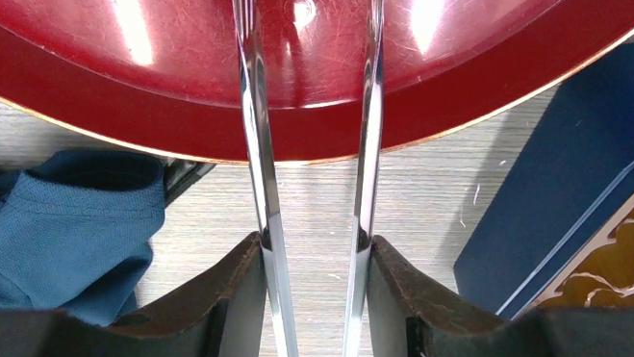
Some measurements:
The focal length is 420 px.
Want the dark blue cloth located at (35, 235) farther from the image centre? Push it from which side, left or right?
right
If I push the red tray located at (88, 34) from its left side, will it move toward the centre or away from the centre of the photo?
toward the centre
